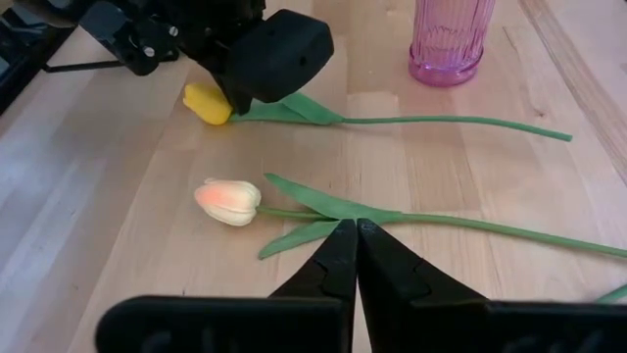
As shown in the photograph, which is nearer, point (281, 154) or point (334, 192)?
point (334, 192)

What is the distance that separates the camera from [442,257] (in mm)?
207

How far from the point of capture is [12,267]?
0.854 feet

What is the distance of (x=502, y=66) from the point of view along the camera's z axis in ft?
0.98

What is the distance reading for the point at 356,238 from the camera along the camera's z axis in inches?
3.46

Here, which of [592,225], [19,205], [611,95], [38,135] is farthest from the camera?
[38,135]

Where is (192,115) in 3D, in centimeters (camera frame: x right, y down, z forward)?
(-13.0, -6.8, 33.2)

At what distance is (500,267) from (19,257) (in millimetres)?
373

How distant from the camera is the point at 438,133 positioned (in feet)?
0.87

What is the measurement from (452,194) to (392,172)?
0.154 ft

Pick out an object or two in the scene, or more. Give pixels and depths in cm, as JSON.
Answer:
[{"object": "stem", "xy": [450, 119], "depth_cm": 27.0}, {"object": "peach tulip", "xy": [228, 200], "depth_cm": 22.8}]

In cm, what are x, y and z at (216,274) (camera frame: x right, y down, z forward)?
(-7.2, 6.8, 22.7)

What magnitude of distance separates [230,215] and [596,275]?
0.768 ft

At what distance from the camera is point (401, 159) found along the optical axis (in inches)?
10.09

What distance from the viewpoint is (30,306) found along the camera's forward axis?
23.7 cm

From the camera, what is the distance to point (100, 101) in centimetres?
37.6

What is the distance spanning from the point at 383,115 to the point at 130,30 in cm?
20.1
